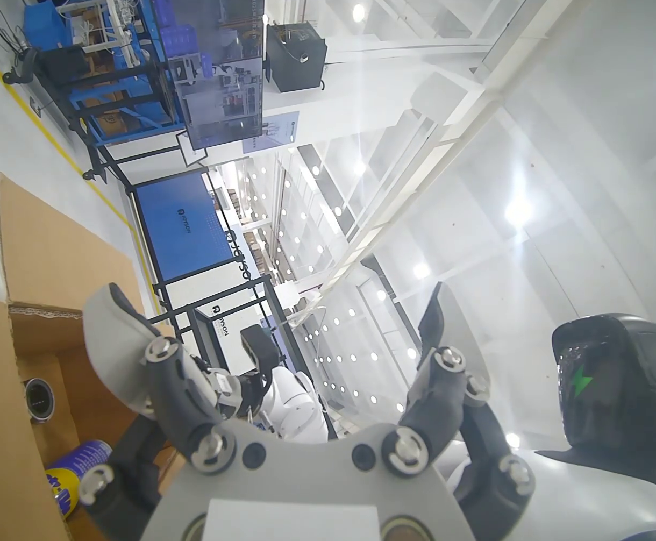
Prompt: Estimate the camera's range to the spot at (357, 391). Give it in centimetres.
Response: 671.7 cm

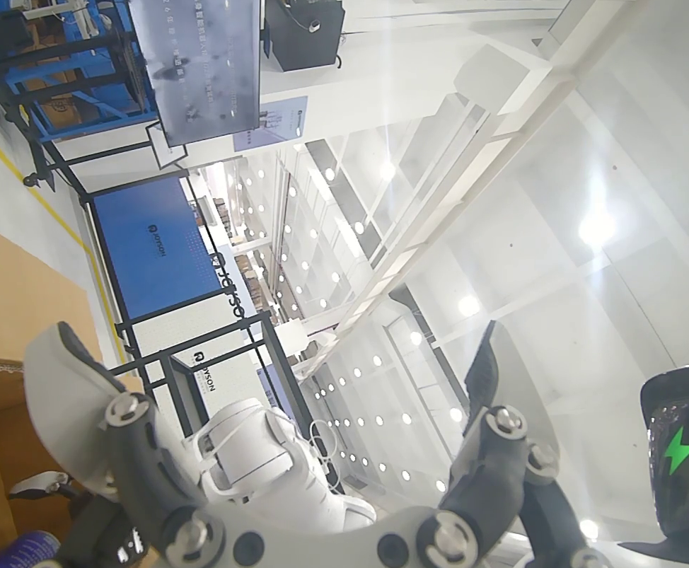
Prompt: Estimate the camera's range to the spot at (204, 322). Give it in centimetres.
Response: 318.6 cm

